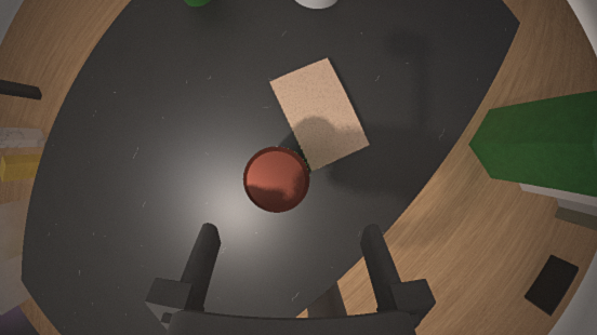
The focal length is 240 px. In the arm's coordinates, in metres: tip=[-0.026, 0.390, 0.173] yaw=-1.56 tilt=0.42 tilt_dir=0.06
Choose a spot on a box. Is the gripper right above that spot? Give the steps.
Box: at (319, 114)
Going straight down, the gripper lands at: (292, 191)
Gap right in the image ~ 0.031 m
Gap up in the image ~ 0.100 m
Image right, in the arm's axes = (cos(yaw), sin(yaw)) = (cos(-1.56), sin(-1.56)) = (0.011, -1.000)
Image up, in the arm's axes = (-sin(yaw), cos(yaw)) = (1.000, 0.011)
Move = gap right * image right + gap up * image up = 0.031 * (0.011, -1.000) + 0.100 * (1.000, 0.011) = (0.100, -0.030) m
Target = tip + move = (-0.026, 0.390) + (0.100, -0.030) = (0.074, 0.360) m
Distance to move = sqrt(0.100**2 + (-0.030)**2) = 0.104 m
Lined up (within 0.02 m)? 0.104 >= 0.02, so no
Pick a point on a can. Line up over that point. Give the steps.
Can: at (276, 179)
Going straight down, the gripper lands at: (292, 191)
Gap right in the image ~ -0.013 m
Gap up in the image ~ 0.030 m
Image right, in the arm's axes = (cos(yaw), sin(yaw)) = (cos(-1.56), sin(-1.56)) = (0.011, -1.000)
Image up, in the arm's axes = (-sin(yaw), cos(yaw)) = (1.000, 0.011)
Move = gap right * image right + gap up * image up = -0.013 * (0.011, -1.000) + 0.030 * (1.000, 0.011) = (0.030, 0.013) m
Target = tip + move = (-0.026, 0.390) + (0.030, 0.013) = (0.004, 0.403) m
Distance to move = sqrt(0.030**2 + 0.013**2) = 0.033 m
Lined up already (within 0.02 m)? 0.033 >= 0.02, so no
